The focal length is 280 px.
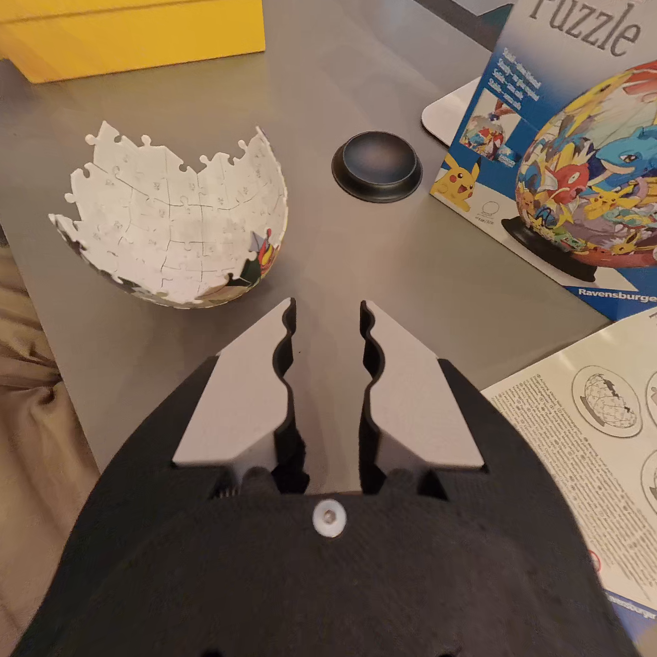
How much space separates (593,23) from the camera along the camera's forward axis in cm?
13.6

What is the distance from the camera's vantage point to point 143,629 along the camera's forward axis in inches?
1.49

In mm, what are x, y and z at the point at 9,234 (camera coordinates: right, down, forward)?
(-278, -82, 240)

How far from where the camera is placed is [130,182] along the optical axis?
201 millimetres

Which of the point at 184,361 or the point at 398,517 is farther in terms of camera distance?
the point at 184,361

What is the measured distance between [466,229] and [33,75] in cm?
49.1

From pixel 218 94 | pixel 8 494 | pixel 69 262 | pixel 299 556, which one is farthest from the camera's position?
pixel 218 94

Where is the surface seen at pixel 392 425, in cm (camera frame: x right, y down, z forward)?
(1.7, 2.5, 7.1)

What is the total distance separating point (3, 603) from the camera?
15.9 cm

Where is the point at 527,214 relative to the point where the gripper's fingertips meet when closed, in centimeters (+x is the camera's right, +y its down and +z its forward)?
(15.7, -7.6, 6.6)

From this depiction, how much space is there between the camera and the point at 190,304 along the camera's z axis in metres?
0.166

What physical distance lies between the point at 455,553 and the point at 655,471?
0.252 metres

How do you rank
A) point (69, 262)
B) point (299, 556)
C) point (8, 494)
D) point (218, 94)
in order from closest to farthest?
1. point (299, 556)
2. point (8, 494)
3. point (69, 262)
4. point (218, 94)

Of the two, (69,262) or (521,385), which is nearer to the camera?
(521,385)

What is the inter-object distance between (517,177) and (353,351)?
179mm

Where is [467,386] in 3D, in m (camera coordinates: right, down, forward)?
(0.042, 0.018, 0.083)

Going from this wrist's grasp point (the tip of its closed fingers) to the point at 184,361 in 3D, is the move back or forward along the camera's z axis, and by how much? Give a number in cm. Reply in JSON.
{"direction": "forward", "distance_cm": 5.4}

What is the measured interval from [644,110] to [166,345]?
1.053 ft

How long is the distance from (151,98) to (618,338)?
51.4cm

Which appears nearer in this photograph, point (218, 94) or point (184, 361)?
point (184, 361)

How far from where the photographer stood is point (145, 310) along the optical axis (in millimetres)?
220

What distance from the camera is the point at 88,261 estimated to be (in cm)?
13.9

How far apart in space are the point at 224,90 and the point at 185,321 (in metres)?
0.289

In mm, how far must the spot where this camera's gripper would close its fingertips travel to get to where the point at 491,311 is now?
154

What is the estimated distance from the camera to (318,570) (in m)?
0.043

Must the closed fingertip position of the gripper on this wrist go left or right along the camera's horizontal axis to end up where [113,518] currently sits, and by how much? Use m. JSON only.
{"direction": "left", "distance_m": 0.041}

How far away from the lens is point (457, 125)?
30.2cm
